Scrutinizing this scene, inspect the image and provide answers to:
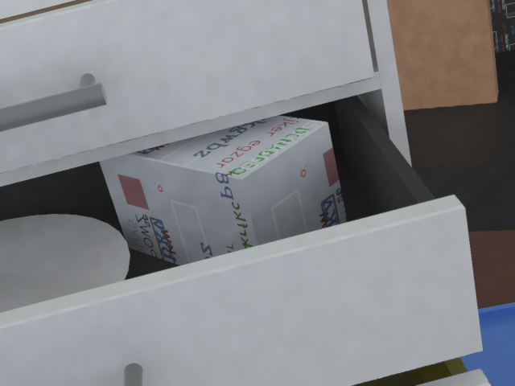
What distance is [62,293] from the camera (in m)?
0.480

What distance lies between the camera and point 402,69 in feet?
10.083

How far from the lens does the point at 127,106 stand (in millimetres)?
434

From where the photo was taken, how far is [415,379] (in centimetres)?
48.4

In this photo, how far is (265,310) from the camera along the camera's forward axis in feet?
1.111

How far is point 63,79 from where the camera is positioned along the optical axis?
16.66 inches

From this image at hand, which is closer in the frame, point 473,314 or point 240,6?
point 473,314

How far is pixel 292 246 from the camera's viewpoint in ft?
1.087

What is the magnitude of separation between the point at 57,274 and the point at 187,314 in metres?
0.188

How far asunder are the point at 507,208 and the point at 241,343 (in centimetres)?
213.5

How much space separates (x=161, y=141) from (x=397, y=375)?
0.198m

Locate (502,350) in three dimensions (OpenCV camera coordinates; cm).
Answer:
(19.1, 12.2, 63.8)

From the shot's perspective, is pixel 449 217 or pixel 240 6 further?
pixel 240 6

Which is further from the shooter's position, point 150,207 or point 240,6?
point 150,207

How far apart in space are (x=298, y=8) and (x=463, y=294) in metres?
0.171

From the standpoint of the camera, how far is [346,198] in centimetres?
51.5

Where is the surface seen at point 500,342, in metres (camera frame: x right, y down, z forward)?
(0.192, 0.118, 0.646)
